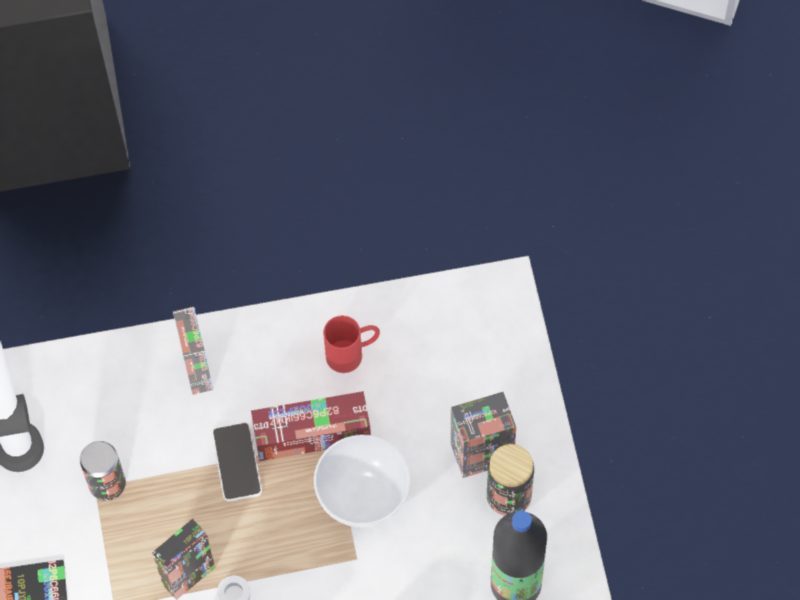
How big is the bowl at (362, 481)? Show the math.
Actual span ≈ 16.4 cm
Edges: (314, 481), (409, 481)
Span in pixels = 409 - 314 = 95 px
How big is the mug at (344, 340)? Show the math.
Actual span ≈ 9.6 cm
Edges: (328, 365), (357, 322)
Span in pixels = √((357 - 328)² + (365 - 322)²) = 52 px
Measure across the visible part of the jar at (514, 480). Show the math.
Actual span ≈ 7.7 cm
Edges: (487, 478), (532, 482)
Span in pixels = √((532 - 487)² + (482 - 478)²) = 45 px
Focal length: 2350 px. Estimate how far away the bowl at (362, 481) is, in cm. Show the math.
Depth = focal length × actual span / span in pixels = 2350 × 16.4 / 95 = 405.7 cm
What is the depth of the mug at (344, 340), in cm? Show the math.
Depth = focal length × actual span / span in pixels = 2350 × 9.6 / 52 = 433.8 cm
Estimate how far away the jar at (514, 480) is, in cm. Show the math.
Depth = focal length × actual span / span in pixels = 2350 × 7.7 / 45 = 402.1 cm
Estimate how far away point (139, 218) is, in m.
5.338
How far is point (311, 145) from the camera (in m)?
5.415
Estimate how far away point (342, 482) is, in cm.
409.3
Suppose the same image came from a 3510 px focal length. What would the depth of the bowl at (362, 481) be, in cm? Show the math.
Depth = focal length × actual span / span in pixels = 3510 × 16.4 / 95 = 605.9 cm
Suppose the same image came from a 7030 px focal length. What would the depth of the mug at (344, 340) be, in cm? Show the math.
Depth = focal length × actual span / span in pixels = 7030 × 9.6 / 52 = 1297.8 cm
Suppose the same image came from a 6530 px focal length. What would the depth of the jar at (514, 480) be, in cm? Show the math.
Depth = focal length × actual span / span in pixels = 6530 × 7.7 / 45 = 1117.4 cm
